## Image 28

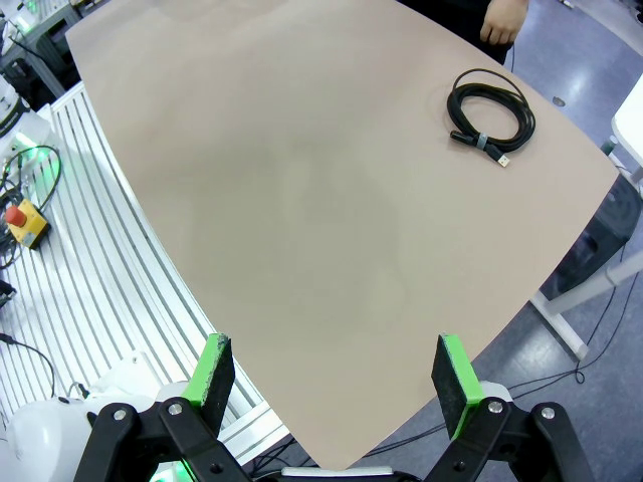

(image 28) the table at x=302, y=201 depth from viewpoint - 442 mm.
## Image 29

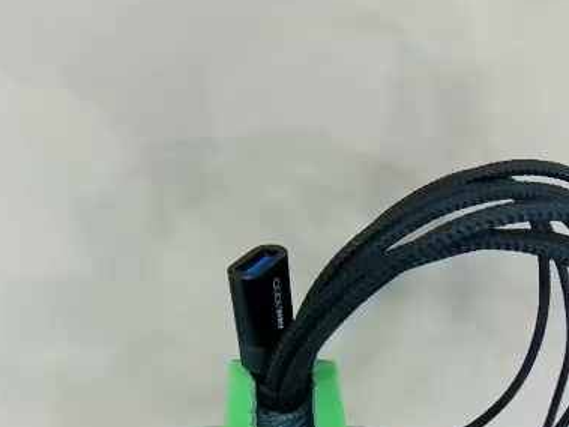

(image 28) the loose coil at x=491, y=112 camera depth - 478 mm.
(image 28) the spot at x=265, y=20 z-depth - 595 mm.
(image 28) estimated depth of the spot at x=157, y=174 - 476 mm.
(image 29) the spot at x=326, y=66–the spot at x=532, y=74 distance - 87 mm.
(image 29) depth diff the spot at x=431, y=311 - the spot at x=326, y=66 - 34 mm.
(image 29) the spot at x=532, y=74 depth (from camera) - 207 mm.
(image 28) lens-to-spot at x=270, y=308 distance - 396 mm.
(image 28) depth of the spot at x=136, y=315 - 556 mm.
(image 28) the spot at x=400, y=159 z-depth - 456 mm.
